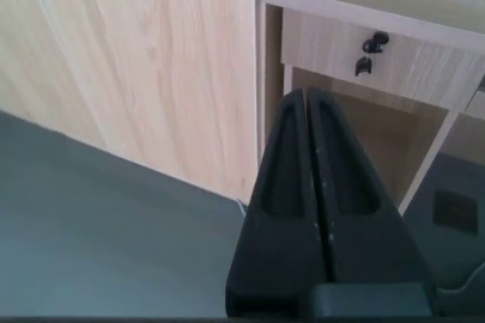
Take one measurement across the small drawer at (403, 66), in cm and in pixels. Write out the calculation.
Physical size ≈ 27.8 cm
Edges: (283, 36), (477, 85)
Size in the image = √((477 - 283)² + (85 - 36)²) = 200 px
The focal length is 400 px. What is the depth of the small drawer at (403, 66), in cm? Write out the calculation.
Depth = focal length · physical size / size in the image = 400 · 27.8 / 200 = 55.6 cm
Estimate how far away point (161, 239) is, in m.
1.020
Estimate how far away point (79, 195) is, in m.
1.092
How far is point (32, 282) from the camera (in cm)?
95.3
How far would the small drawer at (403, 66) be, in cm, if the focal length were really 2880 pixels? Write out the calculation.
Depth = focal length · physical size / size in the image = 2880 · 27.8 / 200 = 400.3 cm
